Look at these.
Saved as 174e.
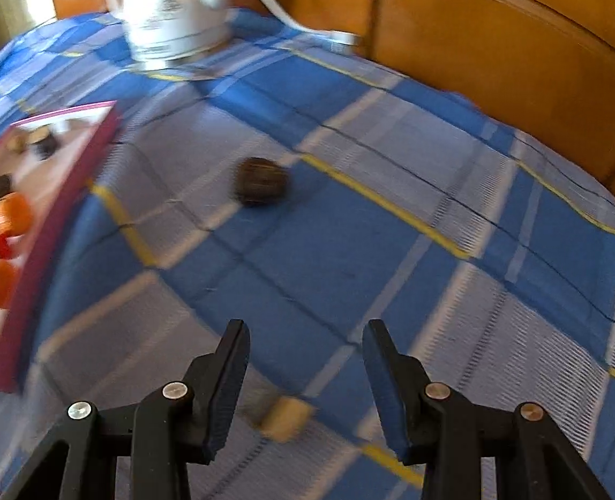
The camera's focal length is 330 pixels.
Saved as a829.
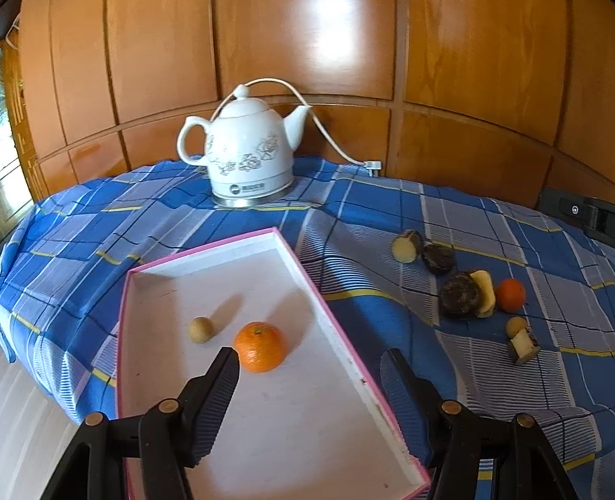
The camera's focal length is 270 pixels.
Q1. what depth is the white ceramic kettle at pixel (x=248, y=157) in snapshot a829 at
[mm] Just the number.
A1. 393

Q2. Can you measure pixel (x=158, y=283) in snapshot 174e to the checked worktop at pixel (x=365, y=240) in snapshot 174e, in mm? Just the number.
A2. 150

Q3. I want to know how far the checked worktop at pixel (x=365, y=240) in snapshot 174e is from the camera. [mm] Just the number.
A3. 239

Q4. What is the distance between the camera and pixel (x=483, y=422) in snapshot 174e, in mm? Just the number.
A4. 67

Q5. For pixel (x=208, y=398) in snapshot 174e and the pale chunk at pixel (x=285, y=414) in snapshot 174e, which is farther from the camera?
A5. pale chunk at pixel (x=285, y=414) in snapshot 174e

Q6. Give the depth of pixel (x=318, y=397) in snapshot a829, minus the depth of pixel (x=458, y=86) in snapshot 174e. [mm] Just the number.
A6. -177

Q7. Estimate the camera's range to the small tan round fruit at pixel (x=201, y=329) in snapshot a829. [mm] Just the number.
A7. 217

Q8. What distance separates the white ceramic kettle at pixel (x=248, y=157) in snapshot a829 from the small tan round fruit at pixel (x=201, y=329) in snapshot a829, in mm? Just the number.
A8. 273

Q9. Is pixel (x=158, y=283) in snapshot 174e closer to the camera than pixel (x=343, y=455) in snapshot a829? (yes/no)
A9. no

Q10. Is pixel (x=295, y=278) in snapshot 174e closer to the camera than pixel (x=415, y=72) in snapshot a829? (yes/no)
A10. yes

